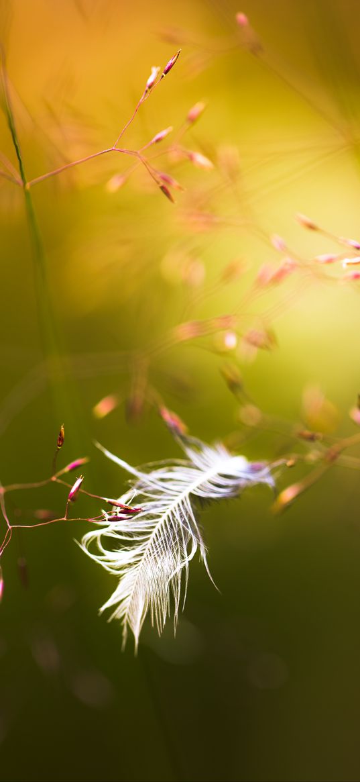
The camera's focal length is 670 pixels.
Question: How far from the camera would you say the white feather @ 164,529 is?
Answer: 8 cm

